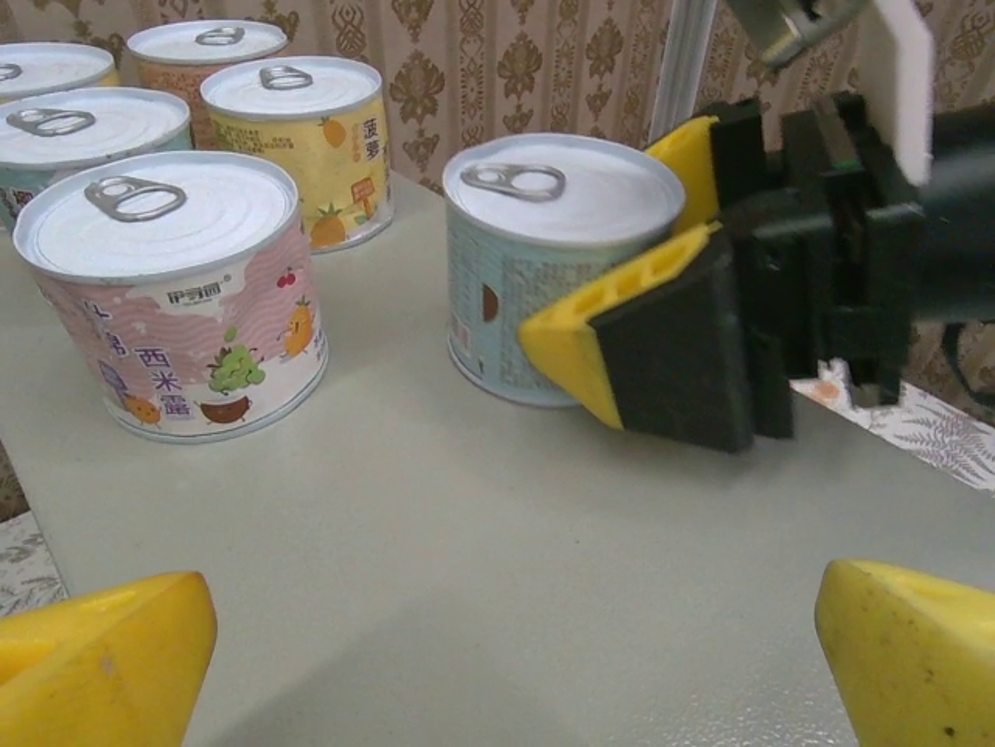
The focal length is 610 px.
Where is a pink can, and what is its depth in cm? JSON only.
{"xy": [171, 296], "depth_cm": 15.3}
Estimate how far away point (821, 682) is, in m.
0.138
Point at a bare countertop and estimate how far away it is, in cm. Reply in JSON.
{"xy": [467, 545], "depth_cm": 16.4}
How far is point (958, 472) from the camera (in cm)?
64.0
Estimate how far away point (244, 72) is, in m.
0.269
